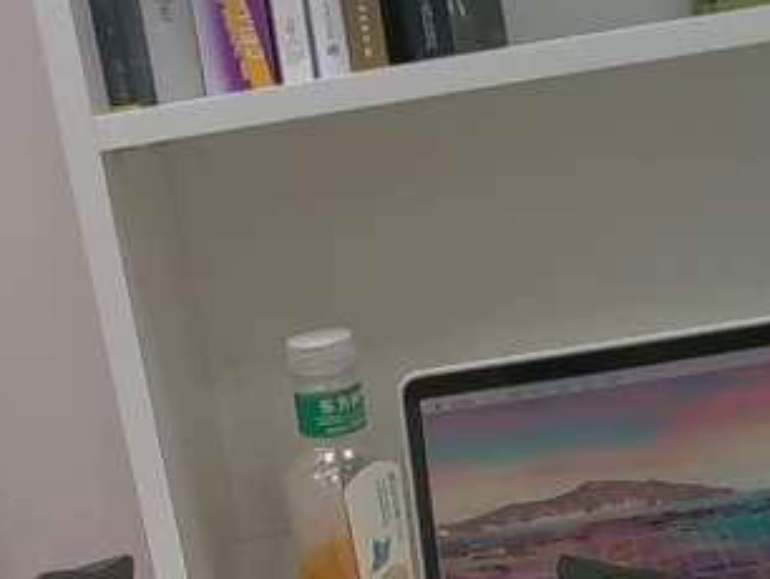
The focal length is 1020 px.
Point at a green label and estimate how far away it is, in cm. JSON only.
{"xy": [330, 414], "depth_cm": 57.5}
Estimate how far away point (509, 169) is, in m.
0.76
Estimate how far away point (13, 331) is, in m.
0.80
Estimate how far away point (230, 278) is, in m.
0.78
